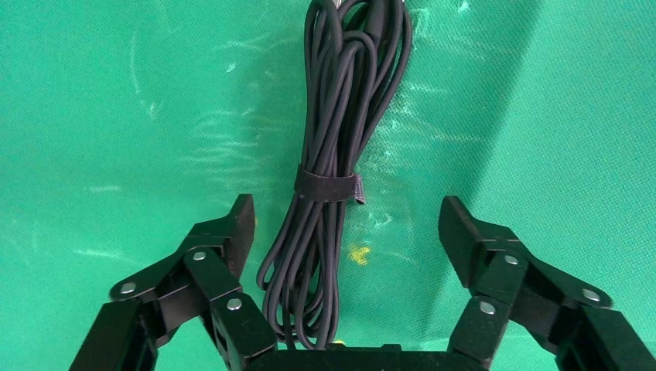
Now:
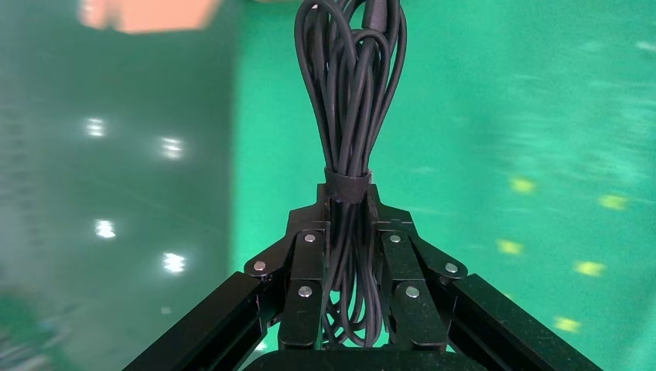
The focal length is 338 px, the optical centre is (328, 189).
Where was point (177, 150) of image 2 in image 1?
out of view
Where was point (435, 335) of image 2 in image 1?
on the gripper
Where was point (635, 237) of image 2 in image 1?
[374, 295]
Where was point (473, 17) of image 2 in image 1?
out of view
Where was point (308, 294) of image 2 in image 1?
on the gripper
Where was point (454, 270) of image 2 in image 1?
on the gripper
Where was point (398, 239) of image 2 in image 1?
on the gripper
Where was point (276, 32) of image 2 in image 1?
out of view
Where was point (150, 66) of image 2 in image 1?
out of view
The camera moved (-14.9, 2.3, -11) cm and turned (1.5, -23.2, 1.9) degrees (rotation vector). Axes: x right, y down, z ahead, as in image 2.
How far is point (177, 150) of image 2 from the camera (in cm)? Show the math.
In image 1: out of view, so can't triangulate
Depth by eye ≈ 48.5 cm
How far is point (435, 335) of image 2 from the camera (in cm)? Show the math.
In image 1: it moves with the camera, so can't triangulate
Depth by eye ≈ 8.1 cm
